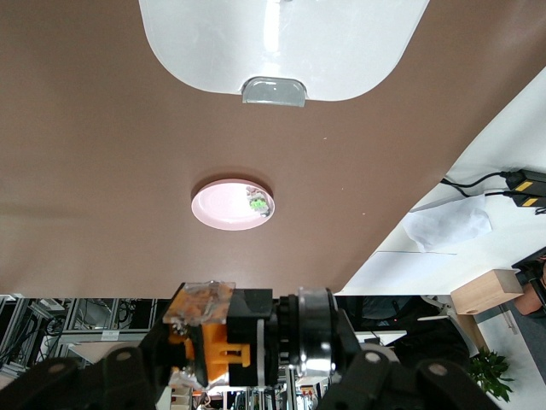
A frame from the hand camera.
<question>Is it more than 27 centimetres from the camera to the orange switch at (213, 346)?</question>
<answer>No.</answer>
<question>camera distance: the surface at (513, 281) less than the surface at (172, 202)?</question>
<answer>No.</answer>
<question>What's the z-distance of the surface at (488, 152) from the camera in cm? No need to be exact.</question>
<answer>Approximately 67 centimetres.</answer>
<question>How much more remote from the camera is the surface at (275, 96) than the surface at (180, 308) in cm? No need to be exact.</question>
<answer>Approximately 20 centimetres.</answer>
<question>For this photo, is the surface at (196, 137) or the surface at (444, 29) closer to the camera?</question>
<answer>The surface at (444, 29).</answer>
